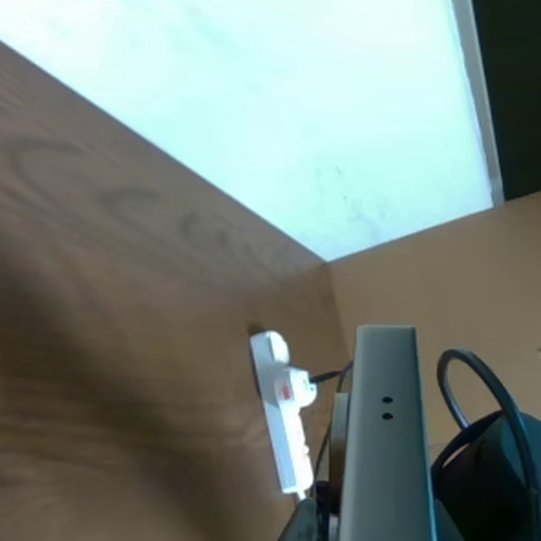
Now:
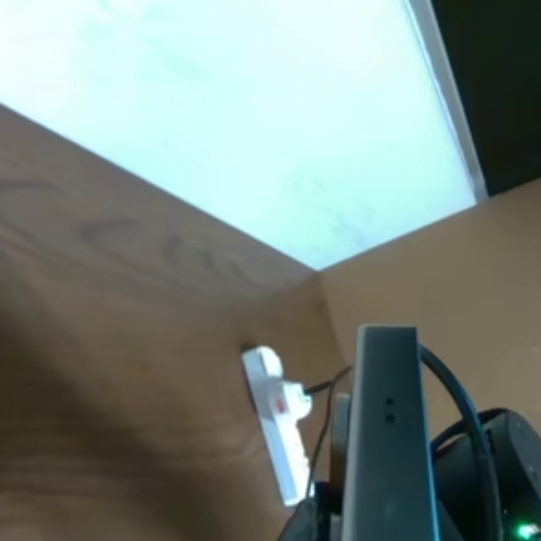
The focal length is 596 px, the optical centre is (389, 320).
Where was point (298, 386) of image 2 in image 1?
[304, 374]
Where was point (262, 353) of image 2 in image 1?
[270, 338]
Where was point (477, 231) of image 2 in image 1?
[491, 233]
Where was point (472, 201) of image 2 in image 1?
[488, 204]
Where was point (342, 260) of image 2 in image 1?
[353, 252]
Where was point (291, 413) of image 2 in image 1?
[295, 401]
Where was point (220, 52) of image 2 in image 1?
[257, 27]
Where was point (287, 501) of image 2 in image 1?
[286, 489]
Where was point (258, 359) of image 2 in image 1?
[266, 343]
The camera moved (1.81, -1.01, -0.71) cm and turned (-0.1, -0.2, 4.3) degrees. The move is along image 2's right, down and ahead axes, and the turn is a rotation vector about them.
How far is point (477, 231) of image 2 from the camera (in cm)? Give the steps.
Same point in image 1: (491, 233)
Lens distortion: small
Without the rotation = (491, 233) rotated by (0.1, 0.2, -4.3) degrees = (486, 224)
Shift in x = 486 − 477 = 9 px, too small to triangulate
Depth by eye ≈ 114.4 cm
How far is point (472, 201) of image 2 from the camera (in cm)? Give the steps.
Same point in image 1: (488, 204)
Lens distortion: small
Without the rotation = (488, 204) rotated by (0.1, 0.2, -4.3) degrees = (481, 196)
Shift in x = 481 − 472 = 9 px, too small to triangulate
Depth by eye ≈ 114.6 cm
